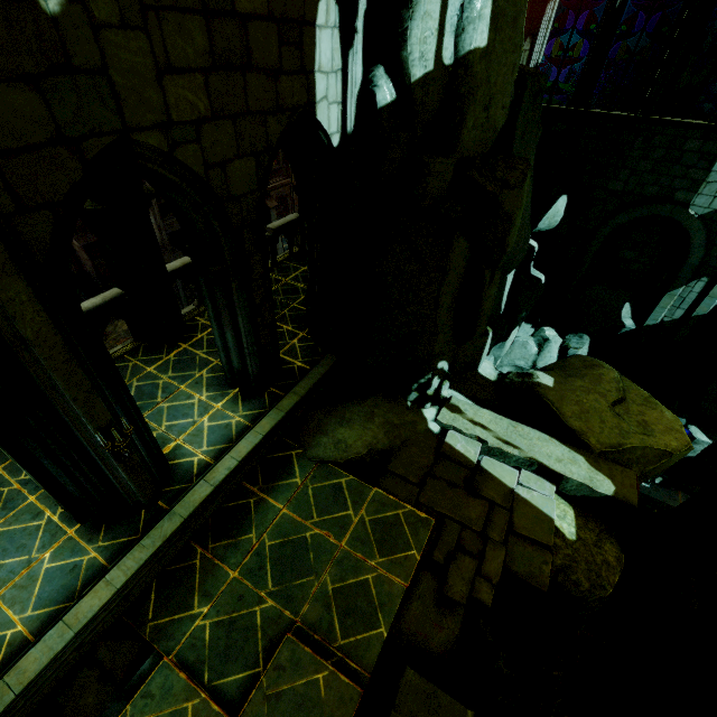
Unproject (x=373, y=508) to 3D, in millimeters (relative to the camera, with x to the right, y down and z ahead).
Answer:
(257, 2542, 6094)

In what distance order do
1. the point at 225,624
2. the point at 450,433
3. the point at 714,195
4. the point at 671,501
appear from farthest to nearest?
the point at 671,501 → the point at 714,195 → the point at 450,433 → the point at 225,624

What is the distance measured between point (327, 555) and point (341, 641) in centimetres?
108

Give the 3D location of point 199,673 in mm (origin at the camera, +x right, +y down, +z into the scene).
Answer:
(-1943, 3866, 4395)

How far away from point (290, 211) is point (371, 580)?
892 inches

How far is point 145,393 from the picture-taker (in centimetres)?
734

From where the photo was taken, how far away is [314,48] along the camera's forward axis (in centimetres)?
531

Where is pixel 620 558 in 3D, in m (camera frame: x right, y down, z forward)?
(4.46, 3.41, 6.11)

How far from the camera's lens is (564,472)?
21.9 ft

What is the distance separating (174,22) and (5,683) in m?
7.24

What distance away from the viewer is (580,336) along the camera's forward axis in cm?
1744

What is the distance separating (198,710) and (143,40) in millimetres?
7076

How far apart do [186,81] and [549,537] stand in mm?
8056

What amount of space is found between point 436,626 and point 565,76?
81.6m

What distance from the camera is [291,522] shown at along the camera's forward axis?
584 cm

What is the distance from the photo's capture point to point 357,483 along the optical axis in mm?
6438

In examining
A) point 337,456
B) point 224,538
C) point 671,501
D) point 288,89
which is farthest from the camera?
point 671,501

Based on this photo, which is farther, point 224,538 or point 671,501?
point 671,501

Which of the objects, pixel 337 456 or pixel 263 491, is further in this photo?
pixel 337 456

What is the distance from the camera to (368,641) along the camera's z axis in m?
4.75

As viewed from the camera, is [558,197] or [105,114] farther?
[558,197]

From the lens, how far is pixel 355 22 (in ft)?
18.9

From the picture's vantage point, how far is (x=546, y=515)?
6.18m
